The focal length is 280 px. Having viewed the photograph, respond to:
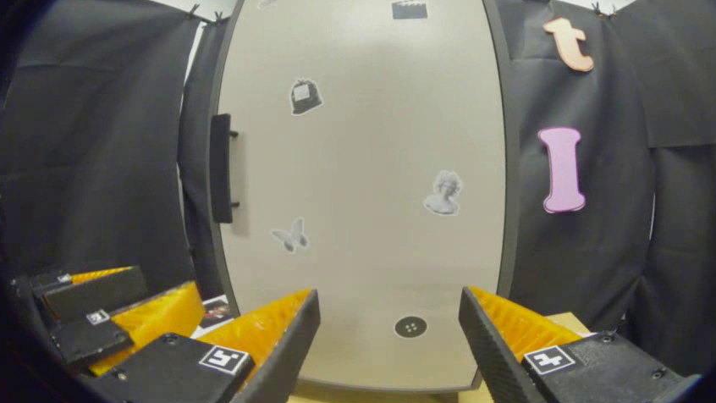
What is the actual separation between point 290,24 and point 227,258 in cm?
36.8

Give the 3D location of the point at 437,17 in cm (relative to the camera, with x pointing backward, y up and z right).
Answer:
(-23.9, 24.4, 8.5)

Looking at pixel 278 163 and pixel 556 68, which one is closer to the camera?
pixel 278 163

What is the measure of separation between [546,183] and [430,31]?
2.400 ft

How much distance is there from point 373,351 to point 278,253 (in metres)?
0.204

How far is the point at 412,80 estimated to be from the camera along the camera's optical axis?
0.857 feet

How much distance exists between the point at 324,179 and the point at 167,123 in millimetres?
849

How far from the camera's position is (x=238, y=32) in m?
0.295

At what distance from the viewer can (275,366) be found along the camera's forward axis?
3.26 inches

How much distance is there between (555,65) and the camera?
659 millimetres

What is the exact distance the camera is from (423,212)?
0.927ft

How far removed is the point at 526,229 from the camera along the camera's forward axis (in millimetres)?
758

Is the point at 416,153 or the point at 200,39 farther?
the point at 200,39

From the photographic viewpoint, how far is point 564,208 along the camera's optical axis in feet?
2.332

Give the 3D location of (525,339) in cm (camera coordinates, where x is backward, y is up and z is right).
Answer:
(-8.3, -6.7, 6.6)

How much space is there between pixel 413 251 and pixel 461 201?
8.1cm

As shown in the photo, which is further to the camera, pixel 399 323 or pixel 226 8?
pixel 226 8

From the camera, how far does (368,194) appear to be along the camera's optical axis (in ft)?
0.959

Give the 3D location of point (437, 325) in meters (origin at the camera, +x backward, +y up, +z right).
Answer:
(-0.304, -0.181, 0.096)

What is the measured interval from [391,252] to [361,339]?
15.8 cm

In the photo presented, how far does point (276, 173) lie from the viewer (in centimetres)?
31.2
